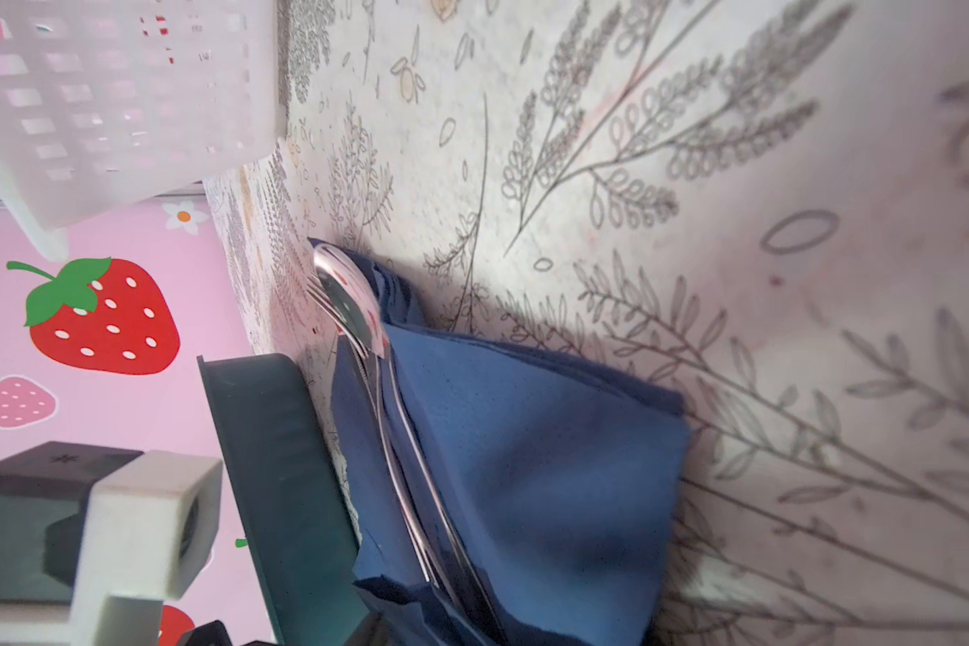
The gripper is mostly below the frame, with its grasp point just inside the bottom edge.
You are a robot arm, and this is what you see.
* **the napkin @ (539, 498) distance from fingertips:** 1 in.
